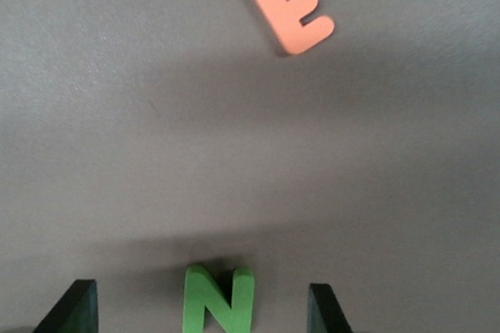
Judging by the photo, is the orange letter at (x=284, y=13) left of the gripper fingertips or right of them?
right
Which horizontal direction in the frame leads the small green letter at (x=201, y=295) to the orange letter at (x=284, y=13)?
right
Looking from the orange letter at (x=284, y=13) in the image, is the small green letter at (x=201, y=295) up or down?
down
